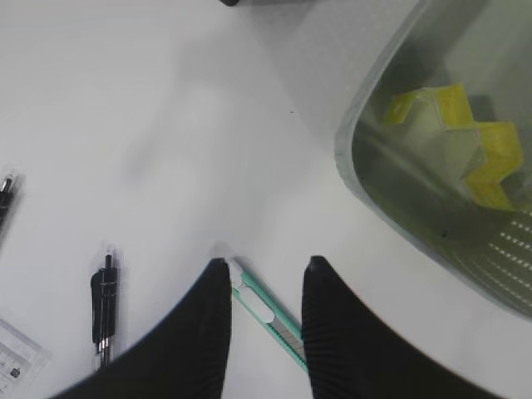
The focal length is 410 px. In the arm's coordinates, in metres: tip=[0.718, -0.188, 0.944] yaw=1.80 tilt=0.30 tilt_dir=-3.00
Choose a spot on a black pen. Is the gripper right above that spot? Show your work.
Black pen: at (104, 282)
Spot straight below the gripper: (252, 193)
Gap right in the picture ≈ -0.094 m
Gap up in the picture ≈ -0.054 m
Picture right, in the arm's axes = (cos(yaw), sin(yaw)) = (cos(1.80), sin(1.80)) = (-0.227, 0.974)
Picture up, in the arm's axes = (-sin(yaw), cos(yaw)) = (-0.974, -0.227)
Move = gap right * picture right + gap up * picture up = -0.094 * (-0.227, 0.974) + (-0.054) * (-0.974, -0.227) = (0.074, -0.079) m
New position = tip + move = (0.718, -0.188) + (0.074, -0.079) = (0.792, -0.267) m
Length of the move = sqrt(0.074^2 + (-0.079)^2) = 0.108 m
Lined up (within 0.02 m)? 0.108 >= 0.02, so no
